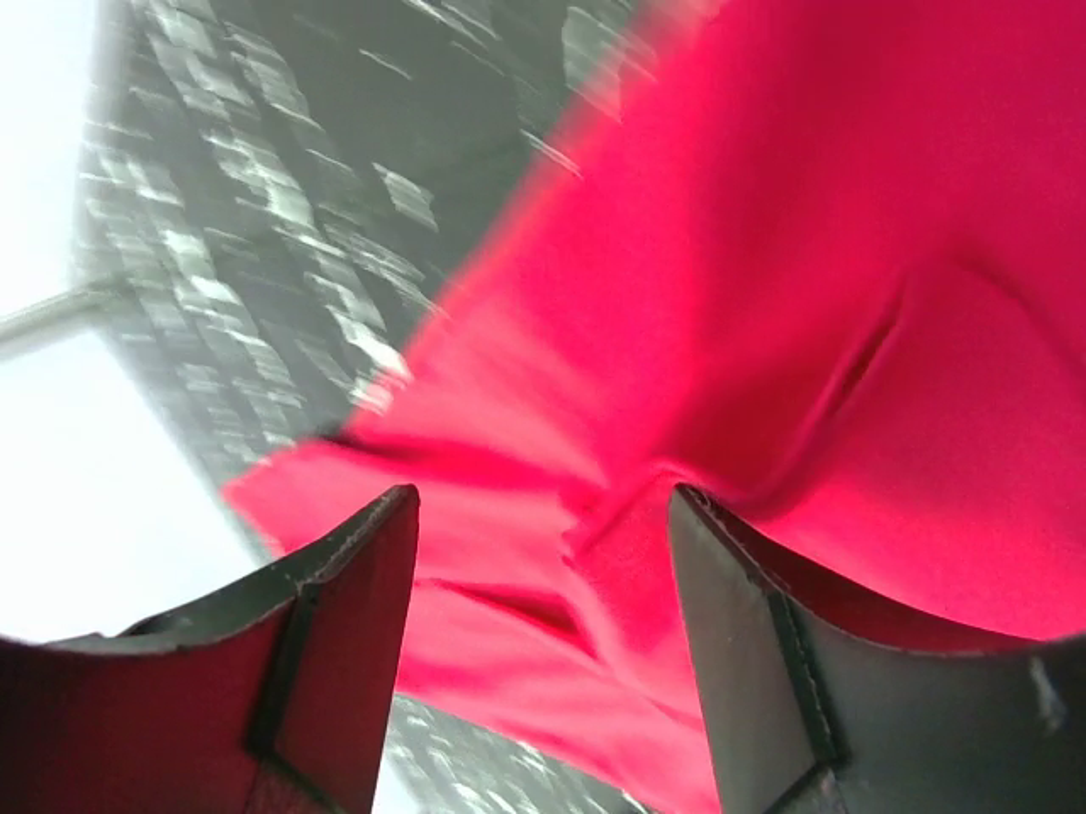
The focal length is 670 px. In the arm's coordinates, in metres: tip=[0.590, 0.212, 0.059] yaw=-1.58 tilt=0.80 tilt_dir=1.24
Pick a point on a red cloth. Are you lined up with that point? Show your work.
Red cloth: at (798, 301)
Going straight down, the gripper lands at: (643, 427)
Error right in the image: about 0.030 m
Error up in the image: about 0.044 m
Image right, in the arm's axes = (cos(yaw), sin(yaw)) = (cos(-1.58), sin(-1.58)) = (-0.009, -1.000)
Image up, in the arm's axes = (-sin(yaw), cos(yaw)) = (1.000, -0.009)
Move = error right * image right + error up * image up = 0.030 * (-0.009, -1.000) + 0.044 * (1.000, -0.009) = (0.044, -0.030) m
New position = tip + move = (0.590, 0.212) + (0.044, -0.030) = (0.634, 0.182) m
Distance to move = sqrt(0.044^2 + (-0.030)^2) = 0.053 m
Lined up (within 0.02 m)? 0.053 >= 0.02, so no
